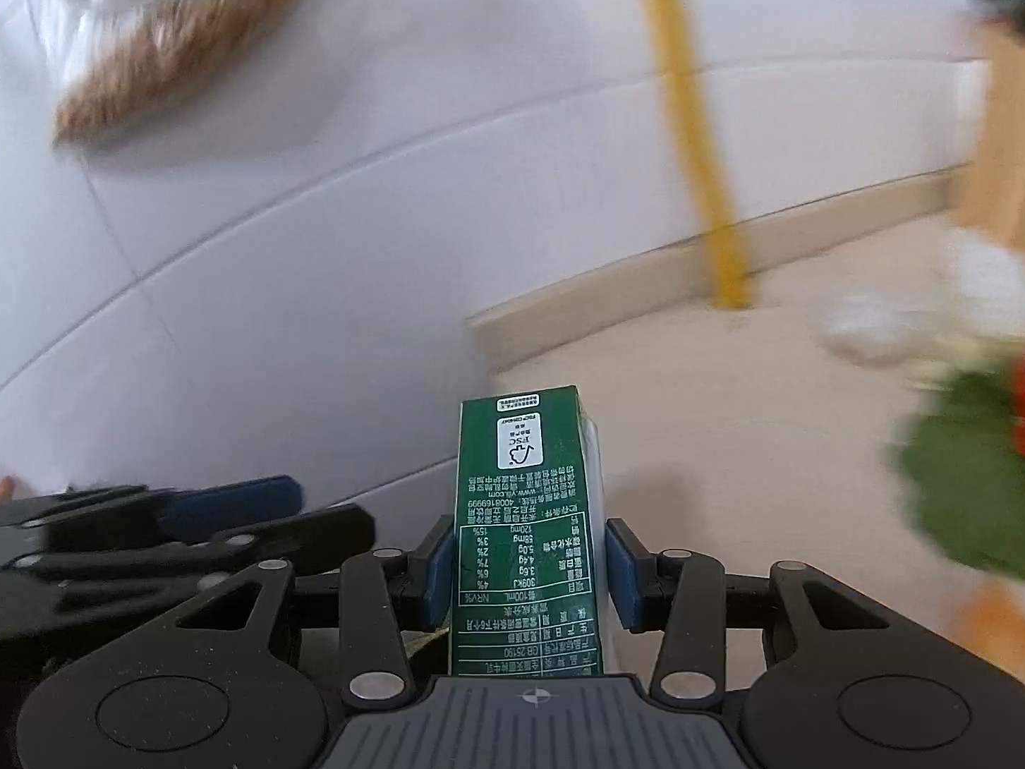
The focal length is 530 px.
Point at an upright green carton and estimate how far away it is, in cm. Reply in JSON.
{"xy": [527, 531], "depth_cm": 12.5}
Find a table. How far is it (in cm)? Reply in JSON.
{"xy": [714, 411], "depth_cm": 29.6}
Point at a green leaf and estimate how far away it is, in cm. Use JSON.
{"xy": [982, 489], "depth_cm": 18.0}
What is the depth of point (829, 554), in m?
0.21
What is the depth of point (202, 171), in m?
0.26
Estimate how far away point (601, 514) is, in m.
0.13
